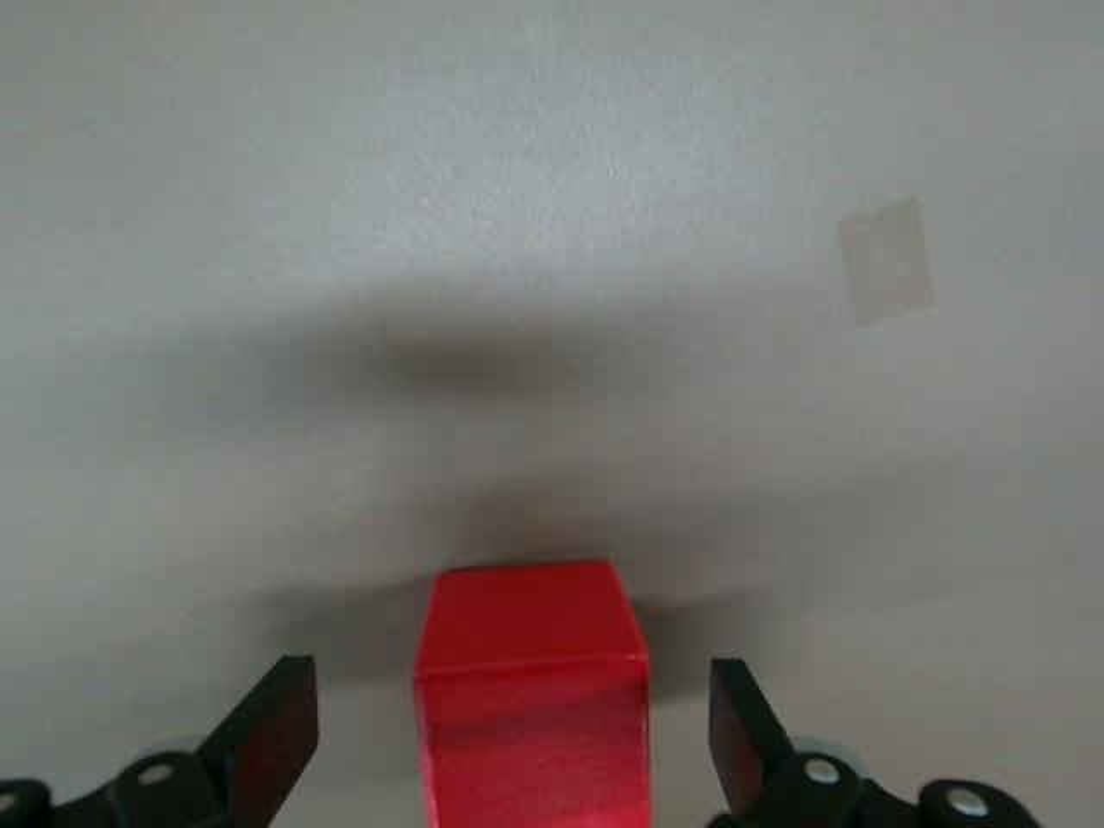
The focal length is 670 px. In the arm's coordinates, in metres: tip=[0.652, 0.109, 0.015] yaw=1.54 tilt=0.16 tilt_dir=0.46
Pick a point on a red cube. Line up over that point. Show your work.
Red cube: pixel (530, 689)
Spot straight below the gripper: (515, 674)
Offset right in the picture ~ 0.004 m
Offset up in the picture ~ 0.014 m (measured parallel to the ground, though from here the point appears below the landing spot)
Picture right, in the arm's axes = (cos(yaw), sin(yaw)) = (cos(1.54), sin(1.54)) = (0.031, 1.000)
Picture up, in the arm's axes = (-sin(yaw), cos(yaw)) = (-1.000, 0.031)
Move = offset right * picture right + offset up * picture up = 0.004 * (0.031, 1.000) + 0.014 * (-1.000, 0.031) = (-0.014, 0.004) m
Target = tip + move = (0.652, 0.109) + (-0.014, 0.004) = (0.638, 0.113) m
Distance to move = sqrt((-0.014)**2 + 0.004**2) = 0.015 m
Lined up before the move (within 0.02 m)? 0.015 < 0.02, so yes
